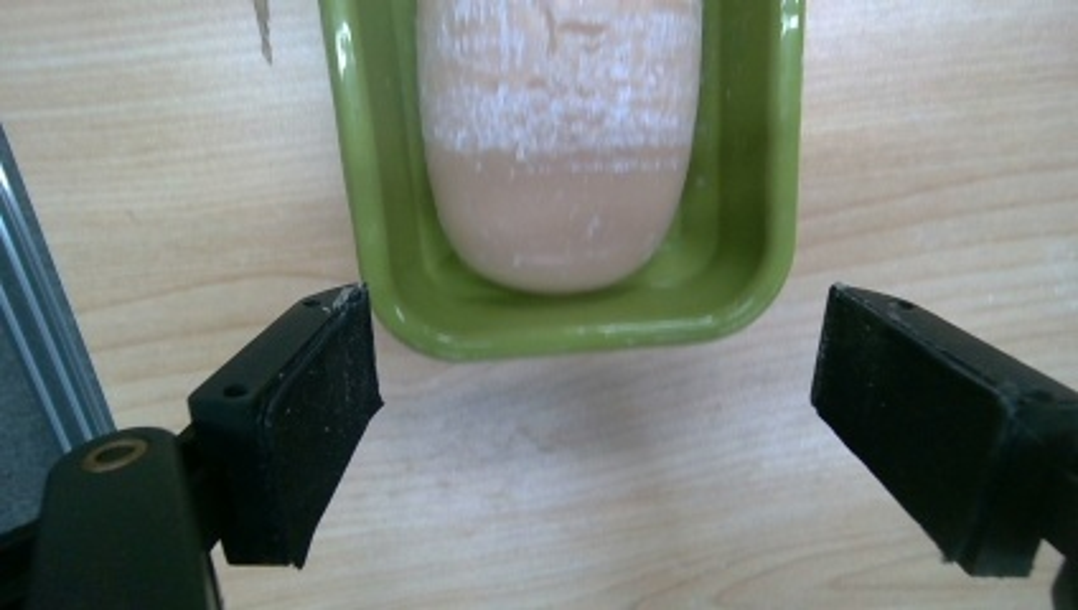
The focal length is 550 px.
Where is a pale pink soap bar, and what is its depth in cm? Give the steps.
Pixel: (560, 80)
Edge pixels: (425, 146), (690, 146)
Span in the image = 690 - 425 = 265 px
Real span ≈ 5.5 cm
Distance from the camera = focal length * real span / span in the image = 550 * 5.5 / 265 = 11.4 cm
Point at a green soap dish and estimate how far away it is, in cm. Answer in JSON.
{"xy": [705, 285], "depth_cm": 13.0}
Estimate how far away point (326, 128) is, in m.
0.141
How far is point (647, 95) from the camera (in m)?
0.110
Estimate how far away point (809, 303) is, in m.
0.157
